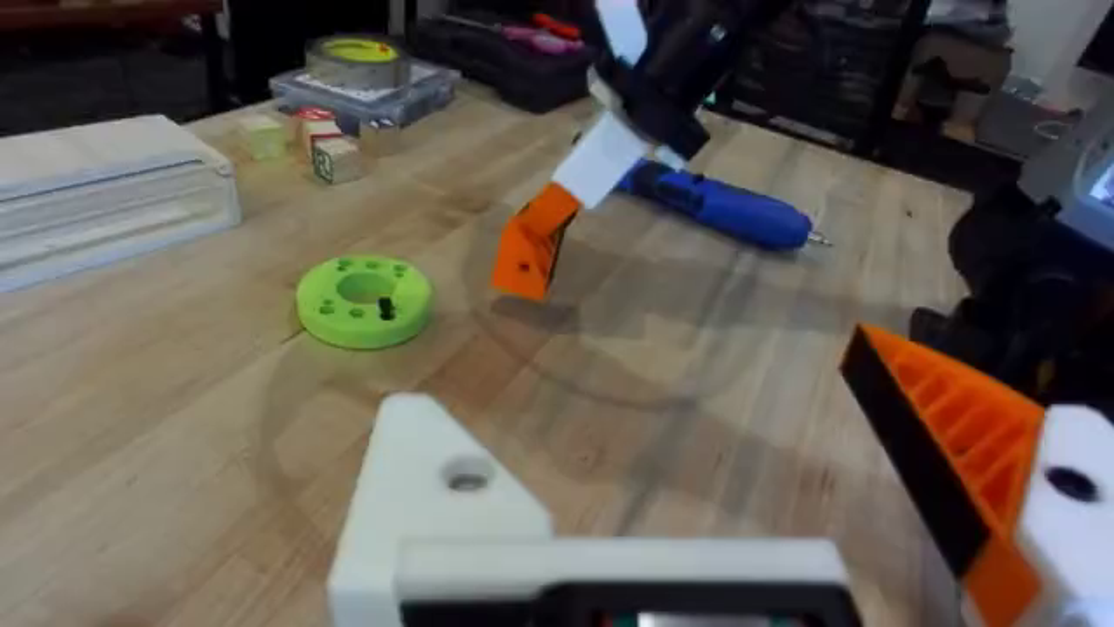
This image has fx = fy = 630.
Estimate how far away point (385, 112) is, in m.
0.663
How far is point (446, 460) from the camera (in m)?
0.139
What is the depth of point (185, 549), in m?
0.288
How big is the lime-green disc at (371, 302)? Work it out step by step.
True span ≈ 8.6 cm
Edges: (296, 302), (430, 302)
Span in pixels = 430 - 296 = 134 px
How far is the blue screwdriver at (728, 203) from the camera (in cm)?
57.5
